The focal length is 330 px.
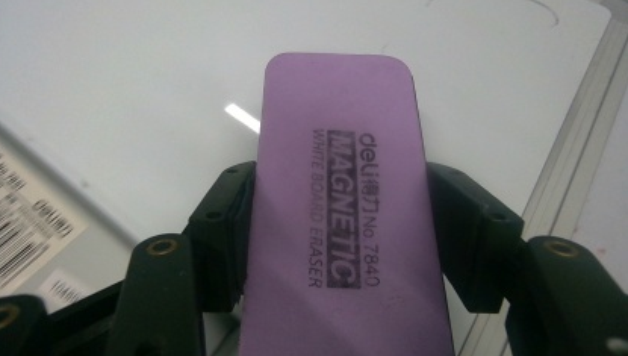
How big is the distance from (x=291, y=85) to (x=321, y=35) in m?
0.063

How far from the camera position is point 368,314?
78 mm

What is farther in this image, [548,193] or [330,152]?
[548,193]

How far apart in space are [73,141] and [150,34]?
0.065 m

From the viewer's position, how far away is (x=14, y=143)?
4.75 inches

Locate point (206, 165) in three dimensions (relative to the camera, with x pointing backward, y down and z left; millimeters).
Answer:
(-127, -5, 42)

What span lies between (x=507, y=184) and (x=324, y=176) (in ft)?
0.269

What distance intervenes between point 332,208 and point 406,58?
10.2cm

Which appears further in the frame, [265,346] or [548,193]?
[548,193]

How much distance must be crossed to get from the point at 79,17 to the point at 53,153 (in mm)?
79

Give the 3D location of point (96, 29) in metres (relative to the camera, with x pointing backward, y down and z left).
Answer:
(-0.157, -0.071, 0.105)

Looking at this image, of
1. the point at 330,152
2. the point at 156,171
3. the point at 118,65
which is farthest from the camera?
the point at 118,65

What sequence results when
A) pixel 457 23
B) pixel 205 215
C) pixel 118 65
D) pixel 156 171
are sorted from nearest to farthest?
1. pixel 205 215
2. pixel 156 171
3. pixel 118 65
4. pixel 457 23

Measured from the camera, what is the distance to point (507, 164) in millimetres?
134

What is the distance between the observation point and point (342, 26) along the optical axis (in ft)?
0.548

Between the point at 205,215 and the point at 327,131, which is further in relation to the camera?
the point at 327,131

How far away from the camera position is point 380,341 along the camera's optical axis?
7.6 centimetres

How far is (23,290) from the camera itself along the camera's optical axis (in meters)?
0.102

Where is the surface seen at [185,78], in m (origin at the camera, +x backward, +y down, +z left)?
(-0.147, -0.045, 0.058)

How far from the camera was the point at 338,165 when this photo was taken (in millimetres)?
96

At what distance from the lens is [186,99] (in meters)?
0.141

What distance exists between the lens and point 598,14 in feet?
0.580

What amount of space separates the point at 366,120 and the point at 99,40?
0.447ft
